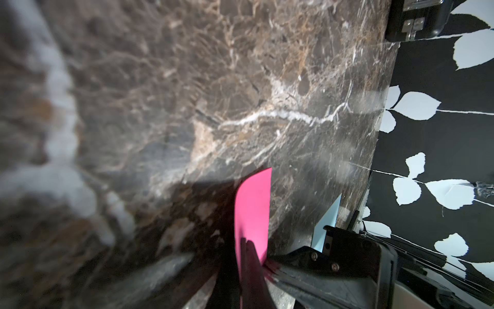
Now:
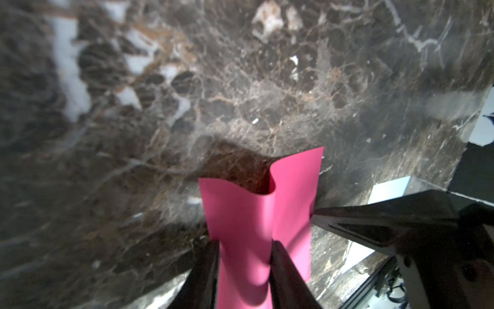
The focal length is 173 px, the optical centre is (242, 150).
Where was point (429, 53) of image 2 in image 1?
[340, 114]
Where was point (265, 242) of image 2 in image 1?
moved
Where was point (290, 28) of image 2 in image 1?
[204, 218]
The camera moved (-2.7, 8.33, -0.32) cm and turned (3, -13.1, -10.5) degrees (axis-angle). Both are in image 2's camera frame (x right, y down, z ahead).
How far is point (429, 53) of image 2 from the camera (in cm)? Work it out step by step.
Match in image 1: (340, 114)
Lens distortion: small, but non-square pixels can throw off triangulation
Depth ≈ 16.7 cm
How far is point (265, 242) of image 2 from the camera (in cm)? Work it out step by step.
Match in image 1: it moved, so can't triangulate
Depth ≈ 8.2 cm
